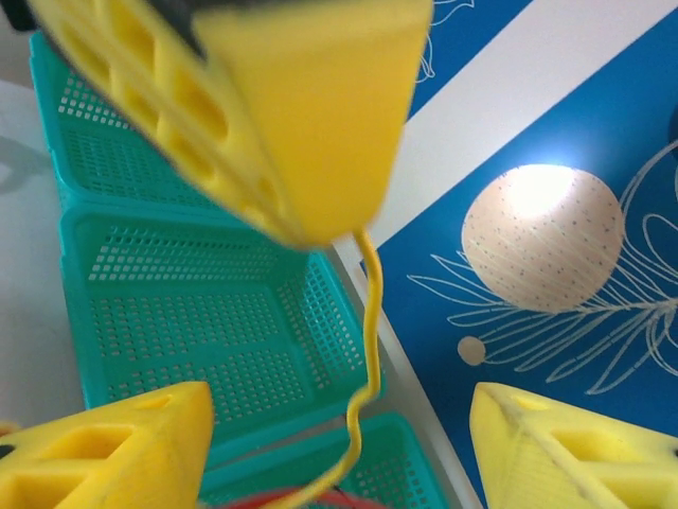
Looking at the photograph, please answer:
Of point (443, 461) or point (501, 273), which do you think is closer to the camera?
point (501, 273)

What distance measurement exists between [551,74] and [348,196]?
1.685ft

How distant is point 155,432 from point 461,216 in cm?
50.9

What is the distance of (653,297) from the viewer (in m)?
0.403

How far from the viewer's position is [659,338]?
0.398 metres

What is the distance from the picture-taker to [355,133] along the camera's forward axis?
0.060 m

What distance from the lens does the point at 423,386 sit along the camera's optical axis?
55.6cm

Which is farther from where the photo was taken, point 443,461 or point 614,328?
point 443,461

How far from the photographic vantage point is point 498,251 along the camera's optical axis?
502 mm

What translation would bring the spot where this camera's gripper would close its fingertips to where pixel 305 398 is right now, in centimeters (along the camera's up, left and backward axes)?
(-16.3, 4.4, -47.5)

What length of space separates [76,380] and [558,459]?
450 mm

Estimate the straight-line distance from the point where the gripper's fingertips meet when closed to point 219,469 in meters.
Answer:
0.296

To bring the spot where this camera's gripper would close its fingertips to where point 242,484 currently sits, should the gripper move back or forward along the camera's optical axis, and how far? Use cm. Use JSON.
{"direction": "forward", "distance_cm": 26.7}

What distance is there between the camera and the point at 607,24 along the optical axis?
44.0cm

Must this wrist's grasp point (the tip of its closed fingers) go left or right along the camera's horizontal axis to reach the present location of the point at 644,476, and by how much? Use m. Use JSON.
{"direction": "right", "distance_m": 0.043}

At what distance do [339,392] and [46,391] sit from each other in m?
0.326

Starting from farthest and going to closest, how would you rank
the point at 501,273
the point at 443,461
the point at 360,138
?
the point at 443,461, the point at 501,273, the point at 360,138

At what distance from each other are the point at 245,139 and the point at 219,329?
1.703 feet

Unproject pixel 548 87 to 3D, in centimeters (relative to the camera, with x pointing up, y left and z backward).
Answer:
(19.2, -24.3, -47.5)

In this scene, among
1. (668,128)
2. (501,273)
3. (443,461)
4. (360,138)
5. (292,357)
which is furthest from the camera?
(292,357)

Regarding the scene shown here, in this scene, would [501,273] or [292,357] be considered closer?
[501,273]

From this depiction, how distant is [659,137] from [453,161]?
0.215 meters

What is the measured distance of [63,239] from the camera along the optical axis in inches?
14.16

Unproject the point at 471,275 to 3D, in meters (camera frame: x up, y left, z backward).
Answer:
(-0.026, -0.169, -0.521)

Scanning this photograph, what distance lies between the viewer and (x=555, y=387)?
454 millimetres

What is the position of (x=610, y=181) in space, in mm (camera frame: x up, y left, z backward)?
(76, -286, -431)

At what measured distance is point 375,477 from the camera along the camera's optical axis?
1.730 ft
